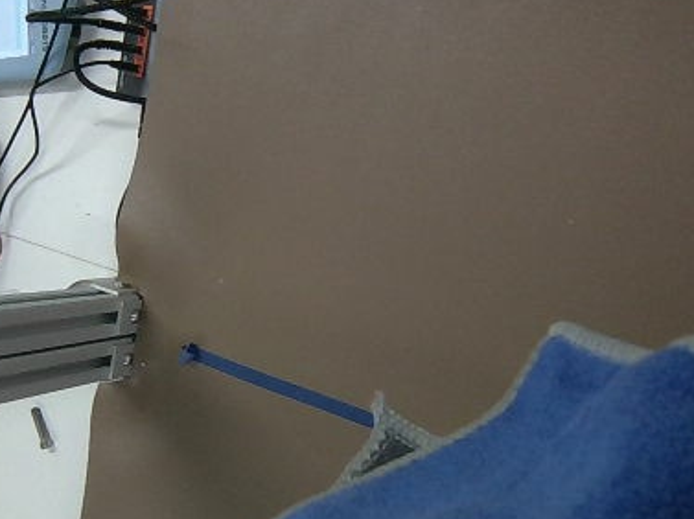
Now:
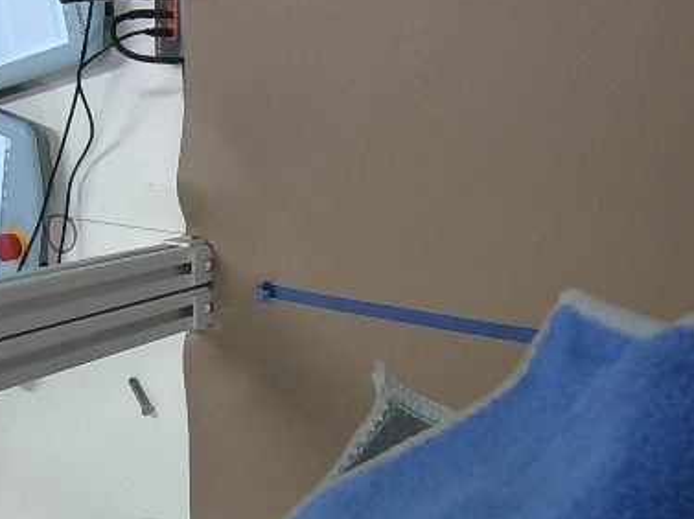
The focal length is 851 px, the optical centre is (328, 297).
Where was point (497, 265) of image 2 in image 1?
[430, 372]
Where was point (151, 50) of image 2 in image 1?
[113, 83]
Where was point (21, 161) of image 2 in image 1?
out of view
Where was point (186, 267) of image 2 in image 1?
[112, 316]
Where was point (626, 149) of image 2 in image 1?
[574, 283]
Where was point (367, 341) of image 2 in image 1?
[286, 423]
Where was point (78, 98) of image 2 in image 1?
[28, 113]
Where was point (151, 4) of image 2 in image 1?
[120, 37]
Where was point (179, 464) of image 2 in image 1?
[70, 505]
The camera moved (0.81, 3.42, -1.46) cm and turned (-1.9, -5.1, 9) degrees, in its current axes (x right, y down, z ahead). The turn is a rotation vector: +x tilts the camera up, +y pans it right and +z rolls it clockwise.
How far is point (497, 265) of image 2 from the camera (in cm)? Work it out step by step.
In image 1: (430, 372)
Lens distortion: small
Without the rotation = (430, 372) rotated by (1.9, 5.1, -9) degrees = (516, 322)
Parallax in y = 322 − 265 = 57 px
Pixels from centre = 322 − 297 = 25 px
Depth = (focal length × move down − pixels from centre × move ahead) / parallax = (851 × 3.42 − 25 × (-1.46)) / 57 = (2910.42 − (-36.5)) / 57 = 2946.92 / 57 = 51.7 cm
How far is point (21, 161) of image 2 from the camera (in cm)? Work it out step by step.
In image 1: out of view, so can't triangulate
Depth by eye ≈ 84.9 cm
